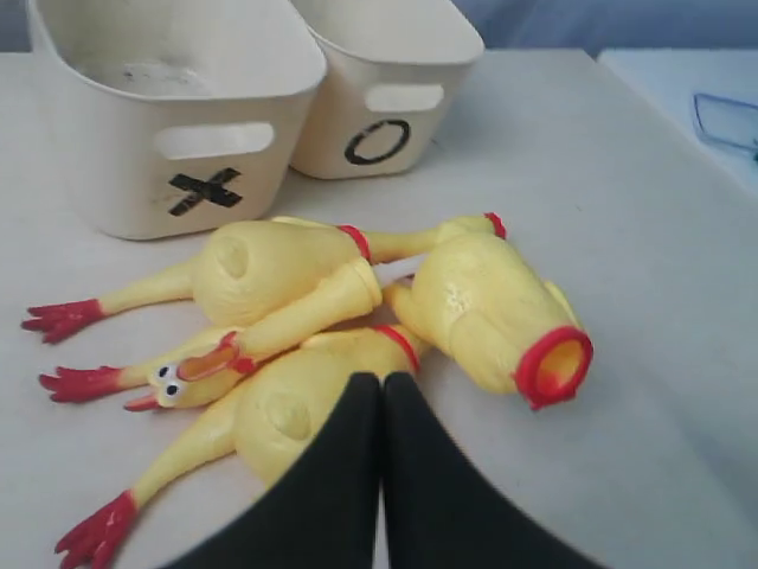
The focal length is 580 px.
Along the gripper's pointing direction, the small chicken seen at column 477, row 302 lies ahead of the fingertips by 21.7 cm.
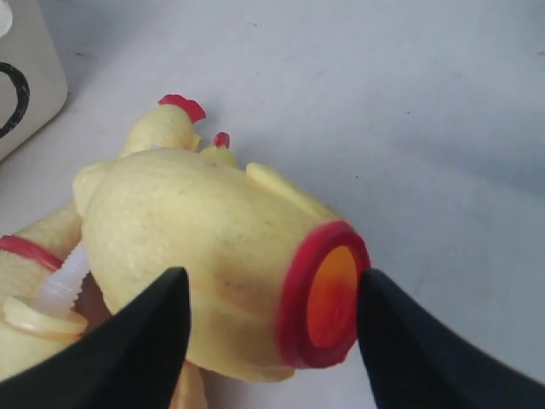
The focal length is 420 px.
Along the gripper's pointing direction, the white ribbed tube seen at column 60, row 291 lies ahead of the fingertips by 7.2 cm.
